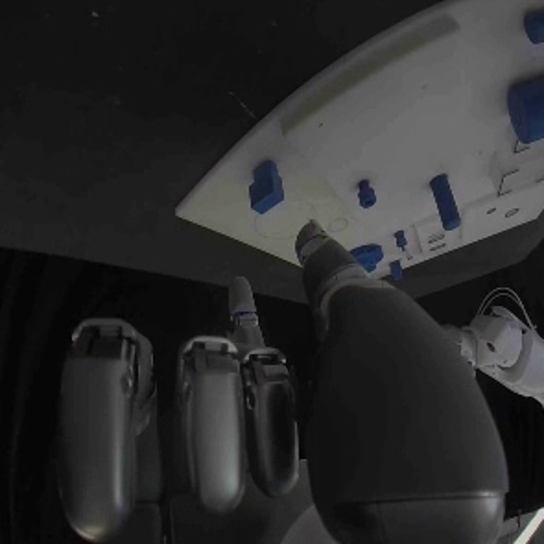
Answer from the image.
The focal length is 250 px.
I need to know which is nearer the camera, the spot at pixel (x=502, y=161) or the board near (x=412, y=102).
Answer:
The board near (x=412, y=102).
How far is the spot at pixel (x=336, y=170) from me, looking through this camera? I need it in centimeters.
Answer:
Roughly 17 cm.
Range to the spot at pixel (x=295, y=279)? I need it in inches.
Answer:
Roughly 16 in.
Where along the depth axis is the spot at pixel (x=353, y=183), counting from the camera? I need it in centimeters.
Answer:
Roughly 18 cm.
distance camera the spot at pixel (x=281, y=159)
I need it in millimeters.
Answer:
Roughly 174 mm.
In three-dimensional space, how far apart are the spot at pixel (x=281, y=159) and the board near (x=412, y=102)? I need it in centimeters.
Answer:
Roughly 9 cm.
